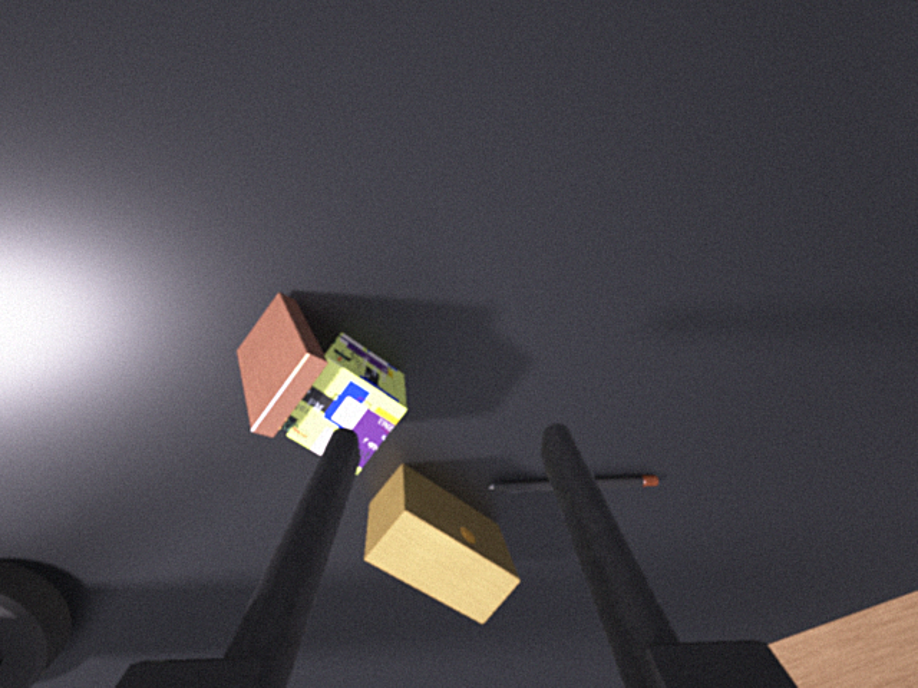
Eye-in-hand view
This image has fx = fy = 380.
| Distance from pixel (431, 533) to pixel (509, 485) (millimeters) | 72 |
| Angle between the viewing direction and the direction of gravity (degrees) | 15 |
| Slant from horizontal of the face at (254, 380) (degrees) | 62 |
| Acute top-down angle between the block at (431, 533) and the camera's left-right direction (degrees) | 40 |
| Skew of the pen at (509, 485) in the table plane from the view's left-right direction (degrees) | 3 |
